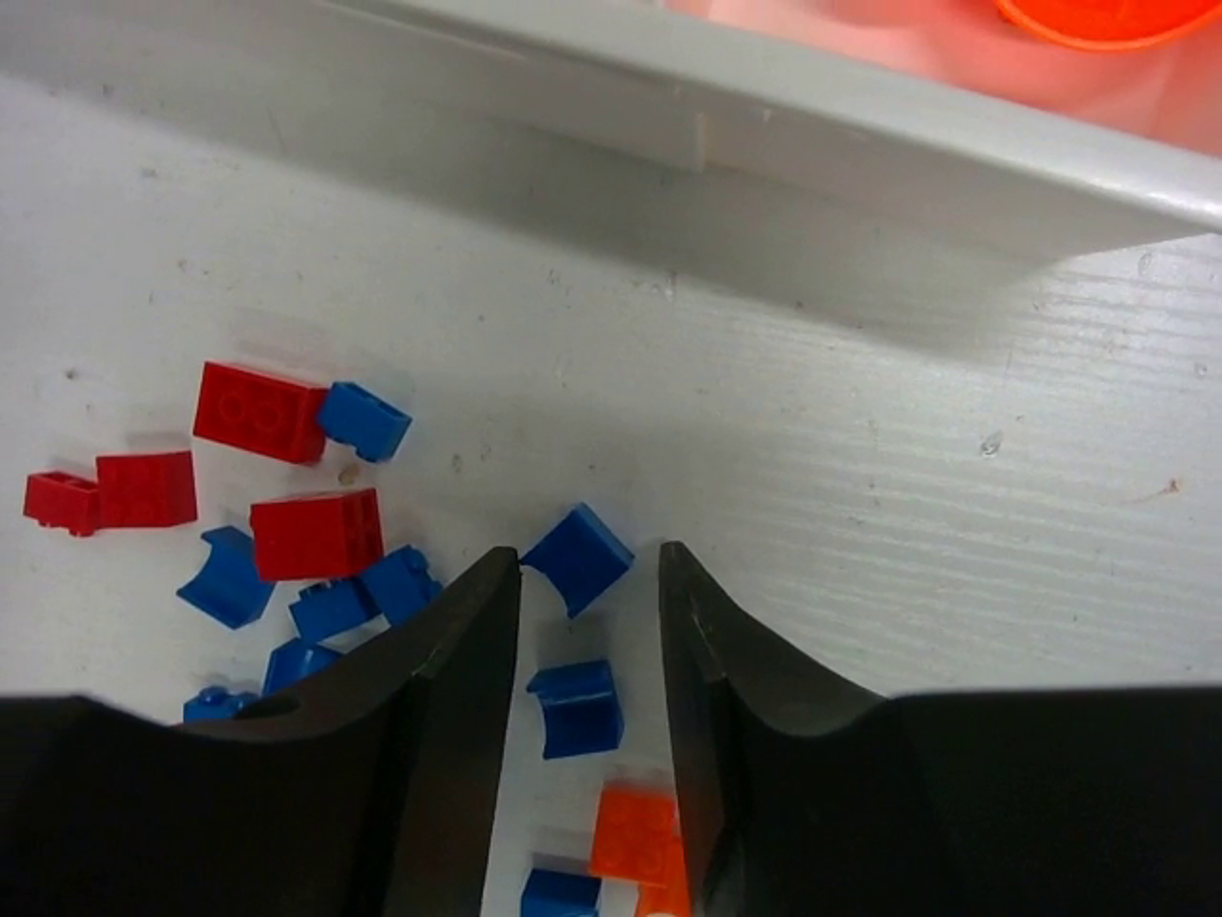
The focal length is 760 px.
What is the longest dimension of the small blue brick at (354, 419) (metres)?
It measures roughly 0.017m.
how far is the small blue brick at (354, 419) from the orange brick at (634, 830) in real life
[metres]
They're about 0.102m apart.
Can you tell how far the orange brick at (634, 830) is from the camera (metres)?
Close to 0.154m.
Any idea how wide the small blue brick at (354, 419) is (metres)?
Close to 0.011m.
